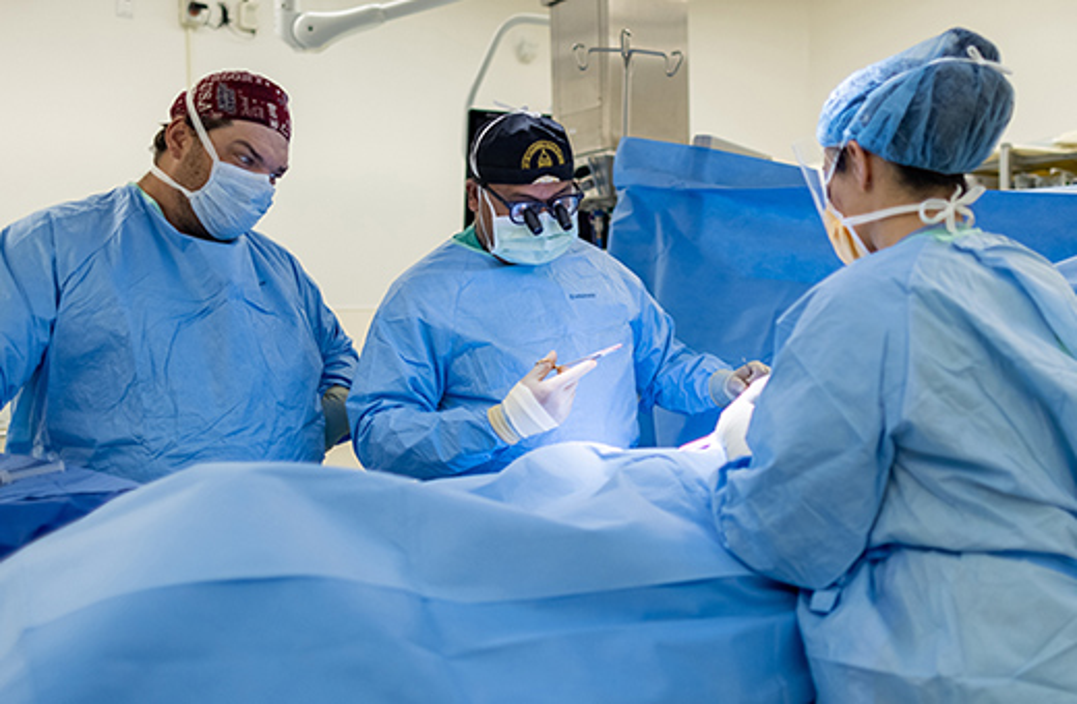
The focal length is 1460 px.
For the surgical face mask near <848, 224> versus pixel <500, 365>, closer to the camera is the surgical face mask near <848, 224>.
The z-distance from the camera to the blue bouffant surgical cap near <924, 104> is 1.77 m.
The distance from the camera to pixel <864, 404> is 1.69 m.
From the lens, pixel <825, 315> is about 1.73 m away.
